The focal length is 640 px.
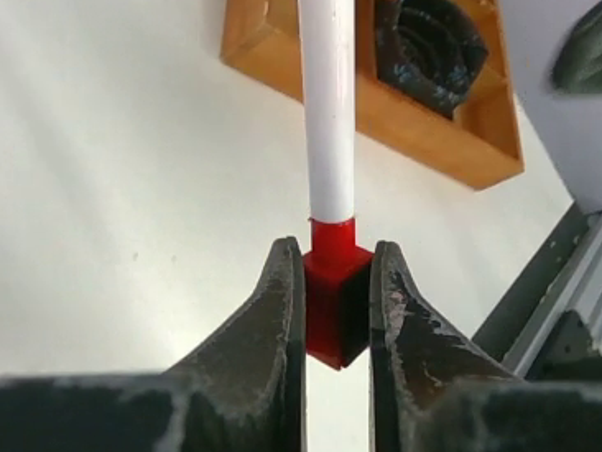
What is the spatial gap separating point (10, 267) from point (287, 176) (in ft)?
0.567

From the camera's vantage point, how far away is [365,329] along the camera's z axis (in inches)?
5.17

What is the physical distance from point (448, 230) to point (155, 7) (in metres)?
0.270

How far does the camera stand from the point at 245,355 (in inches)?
3.40

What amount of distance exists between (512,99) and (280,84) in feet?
0.758

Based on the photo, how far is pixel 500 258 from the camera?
1.754 feet

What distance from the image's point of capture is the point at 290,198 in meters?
0.400

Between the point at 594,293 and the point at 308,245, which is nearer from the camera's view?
the point at 308,245

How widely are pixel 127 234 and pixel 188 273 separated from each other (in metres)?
0.037

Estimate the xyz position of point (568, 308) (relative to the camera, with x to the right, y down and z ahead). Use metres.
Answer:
(0.244, 0.075, 0.575)

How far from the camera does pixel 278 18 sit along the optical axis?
1.437ft

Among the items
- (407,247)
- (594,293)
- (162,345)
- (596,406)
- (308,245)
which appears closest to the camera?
(596,406)

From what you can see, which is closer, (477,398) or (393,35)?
(477,398)

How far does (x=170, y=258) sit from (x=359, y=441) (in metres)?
0.152

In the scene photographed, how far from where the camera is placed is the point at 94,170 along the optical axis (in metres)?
0.321

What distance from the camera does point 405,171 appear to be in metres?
0.486

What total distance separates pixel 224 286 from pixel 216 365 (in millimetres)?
268

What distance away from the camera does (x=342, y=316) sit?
0.126 m

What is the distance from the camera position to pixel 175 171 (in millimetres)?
351

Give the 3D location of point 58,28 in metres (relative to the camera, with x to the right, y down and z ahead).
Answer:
(-0.125, -0.102, 0.332)

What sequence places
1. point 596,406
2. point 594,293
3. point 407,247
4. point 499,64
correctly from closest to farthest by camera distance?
point 596,406, point 407,247, point 499,64, point 594,293

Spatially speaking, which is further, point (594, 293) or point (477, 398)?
point (594, 293)

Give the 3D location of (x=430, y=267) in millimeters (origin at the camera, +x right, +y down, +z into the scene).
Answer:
(95, 30, 469)
